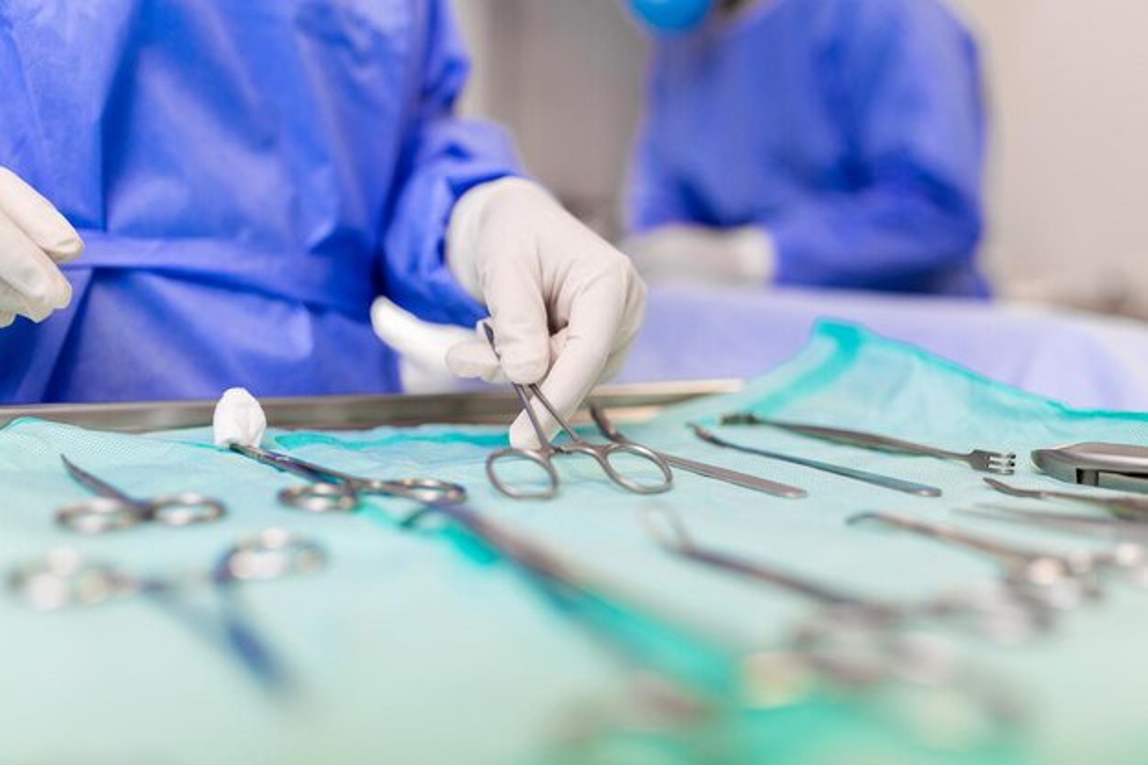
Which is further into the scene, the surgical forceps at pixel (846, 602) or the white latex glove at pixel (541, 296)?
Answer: the white latex glove
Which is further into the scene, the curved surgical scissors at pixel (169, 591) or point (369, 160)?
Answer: point (369, 160)
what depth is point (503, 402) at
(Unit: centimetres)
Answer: It's 99.9 centimetres away.
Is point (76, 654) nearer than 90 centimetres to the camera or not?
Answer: yes
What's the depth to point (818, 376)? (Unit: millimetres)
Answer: Its depth is about 1019 millimetres.
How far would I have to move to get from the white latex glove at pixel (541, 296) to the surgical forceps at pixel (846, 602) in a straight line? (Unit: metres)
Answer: ~0.389 metres
